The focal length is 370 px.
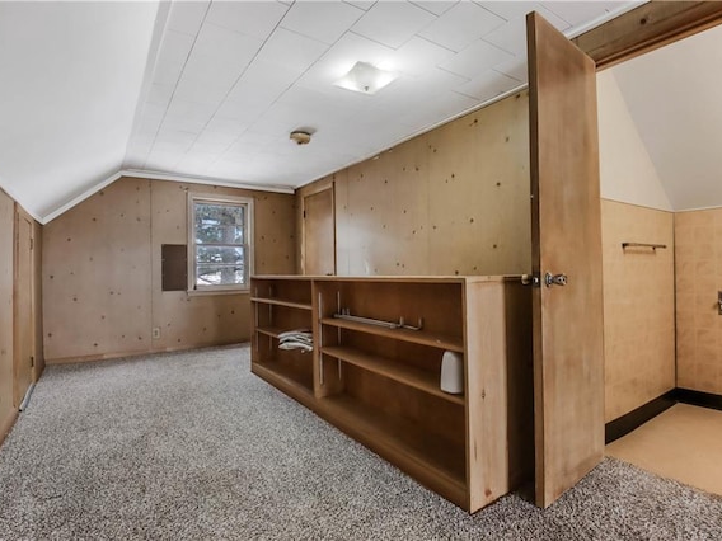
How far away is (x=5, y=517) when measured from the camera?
1.57 meters

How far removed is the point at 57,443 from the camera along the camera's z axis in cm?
225

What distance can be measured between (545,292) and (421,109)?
2.07 metres

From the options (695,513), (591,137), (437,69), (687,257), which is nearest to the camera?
(695,513)

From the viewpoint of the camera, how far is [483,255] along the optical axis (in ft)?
9.91

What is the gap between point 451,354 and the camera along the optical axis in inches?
67.9

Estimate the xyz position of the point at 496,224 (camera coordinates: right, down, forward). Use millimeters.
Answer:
(1043, -359, 2921)

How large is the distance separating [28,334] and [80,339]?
1.11 m

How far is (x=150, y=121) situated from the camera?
10.4 ft

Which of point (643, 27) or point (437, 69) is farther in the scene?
point (437, 69)

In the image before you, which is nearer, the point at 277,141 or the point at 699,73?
the point at 699,73

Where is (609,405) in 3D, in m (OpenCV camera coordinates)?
(1.56, 0.85, 2.40)

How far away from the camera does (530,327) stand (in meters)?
1.90

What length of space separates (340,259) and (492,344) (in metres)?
3.35

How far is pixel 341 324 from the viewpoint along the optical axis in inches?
96.8

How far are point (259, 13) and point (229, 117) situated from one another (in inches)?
55.6

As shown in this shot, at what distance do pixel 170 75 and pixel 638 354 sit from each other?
12.2 ft

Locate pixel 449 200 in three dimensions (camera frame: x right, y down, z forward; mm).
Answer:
(777, -624, 3327)

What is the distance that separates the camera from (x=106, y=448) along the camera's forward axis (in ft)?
7.16

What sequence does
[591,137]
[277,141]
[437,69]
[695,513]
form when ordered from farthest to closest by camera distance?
[277,141]
[437,69]
[591,137]
[695,513]

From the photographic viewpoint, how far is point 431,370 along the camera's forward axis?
2.15 m

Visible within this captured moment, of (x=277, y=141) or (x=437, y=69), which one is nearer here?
(x=437, y=69)

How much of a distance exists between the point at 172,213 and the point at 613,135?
16.0ft
